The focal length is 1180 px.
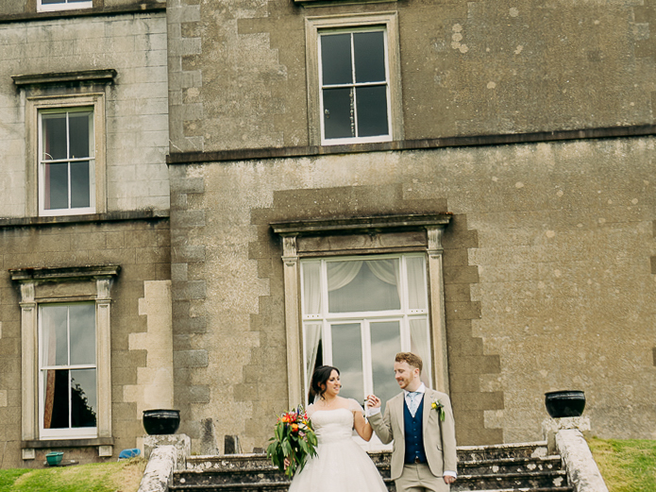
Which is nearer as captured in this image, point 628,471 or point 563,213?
point 628,471

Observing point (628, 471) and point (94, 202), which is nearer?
point (628, 471)

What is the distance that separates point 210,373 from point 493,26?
6995 mm

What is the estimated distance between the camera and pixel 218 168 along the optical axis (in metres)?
18.6

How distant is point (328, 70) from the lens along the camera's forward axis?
63.1ft

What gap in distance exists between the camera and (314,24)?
63.1 feet

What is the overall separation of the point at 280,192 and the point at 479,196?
9.95ft

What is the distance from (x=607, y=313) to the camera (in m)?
17.9

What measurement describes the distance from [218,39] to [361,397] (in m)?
6.16

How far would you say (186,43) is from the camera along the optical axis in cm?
1915

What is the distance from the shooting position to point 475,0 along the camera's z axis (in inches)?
756

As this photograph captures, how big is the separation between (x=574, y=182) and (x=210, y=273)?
18.6 ft

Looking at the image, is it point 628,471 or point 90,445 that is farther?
point 90,445

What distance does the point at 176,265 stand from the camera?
18318mm

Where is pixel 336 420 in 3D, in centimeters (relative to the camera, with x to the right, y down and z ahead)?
(8, 164, 1104)

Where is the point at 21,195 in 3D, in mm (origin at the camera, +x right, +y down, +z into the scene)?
(-5144, -862, 19527)

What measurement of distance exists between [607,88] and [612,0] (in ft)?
4.72

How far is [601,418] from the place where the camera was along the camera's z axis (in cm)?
1757

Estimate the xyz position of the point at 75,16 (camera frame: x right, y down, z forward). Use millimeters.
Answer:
(-4328, -3924, 20244)

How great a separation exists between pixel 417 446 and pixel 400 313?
25.1 ft

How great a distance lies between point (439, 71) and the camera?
19031 mm
